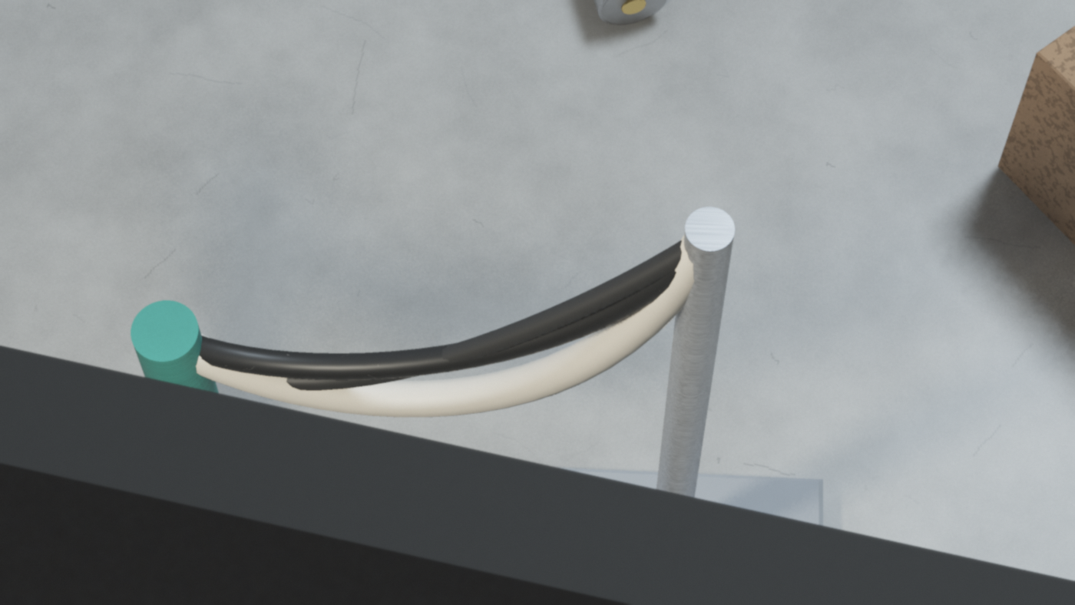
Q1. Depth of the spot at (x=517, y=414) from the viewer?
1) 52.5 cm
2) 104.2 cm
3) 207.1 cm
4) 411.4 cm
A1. 2) 104.2 cm

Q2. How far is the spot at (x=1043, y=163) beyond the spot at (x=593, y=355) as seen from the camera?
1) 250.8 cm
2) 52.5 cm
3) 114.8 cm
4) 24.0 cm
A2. 4) 24.0 cm

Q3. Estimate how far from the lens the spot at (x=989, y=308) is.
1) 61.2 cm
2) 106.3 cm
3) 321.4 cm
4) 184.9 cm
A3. 2) 106.3 cm

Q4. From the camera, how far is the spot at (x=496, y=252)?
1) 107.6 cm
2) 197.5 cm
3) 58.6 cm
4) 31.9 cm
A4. 1) 107.6 cm

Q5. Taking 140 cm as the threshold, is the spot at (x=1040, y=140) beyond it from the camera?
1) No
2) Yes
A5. 1) No

